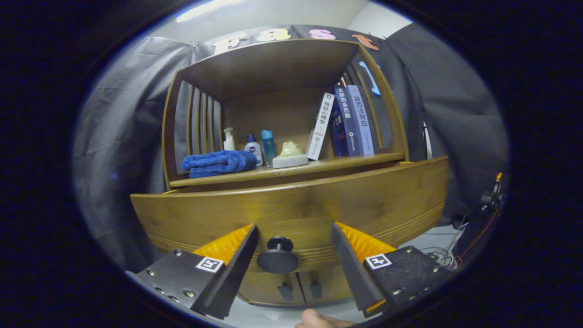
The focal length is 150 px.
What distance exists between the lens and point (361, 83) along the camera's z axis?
339 millimetres

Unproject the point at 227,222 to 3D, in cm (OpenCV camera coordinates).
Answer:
(-7.5, 6.8, 14.7)

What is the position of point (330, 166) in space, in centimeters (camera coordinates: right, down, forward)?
(6.4, -0.7, 25.5)

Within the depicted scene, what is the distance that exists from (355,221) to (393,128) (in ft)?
0.855

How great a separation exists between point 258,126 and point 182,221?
53.7 centimetres

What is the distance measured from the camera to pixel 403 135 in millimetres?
249

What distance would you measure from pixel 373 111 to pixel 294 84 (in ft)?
1.219

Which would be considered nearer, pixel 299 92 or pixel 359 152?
pixel 359 152

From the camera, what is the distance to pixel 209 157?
1.025ft

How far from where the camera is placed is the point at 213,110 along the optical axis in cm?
49.2

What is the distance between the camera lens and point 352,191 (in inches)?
5.80

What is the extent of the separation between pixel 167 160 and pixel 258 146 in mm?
336

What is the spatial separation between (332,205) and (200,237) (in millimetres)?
172

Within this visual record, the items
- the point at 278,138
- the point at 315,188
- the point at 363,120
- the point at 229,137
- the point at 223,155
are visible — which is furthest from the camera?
the point at 278,138

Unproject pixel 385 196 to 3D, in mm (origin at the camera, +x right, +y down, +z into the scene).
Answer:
(106, 35, 149)

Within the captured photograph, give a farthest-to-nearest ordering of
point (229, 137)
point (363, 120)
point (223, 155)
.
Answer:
point (229, 137) > point (363, 120) > point (223, 155)

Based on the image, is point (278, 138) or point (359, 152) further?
point (278, 138)

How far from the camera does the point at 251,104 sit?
1.914 ft

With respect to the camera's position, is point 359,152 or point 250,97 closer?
point 359,152

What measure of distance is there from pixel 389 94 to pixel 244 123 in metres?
0.556

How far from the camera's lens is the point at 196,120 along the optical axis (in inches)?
15.31

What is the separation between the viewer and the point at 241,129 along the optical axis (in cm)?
59.6

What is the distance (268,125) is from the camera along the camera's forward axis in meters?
0.599
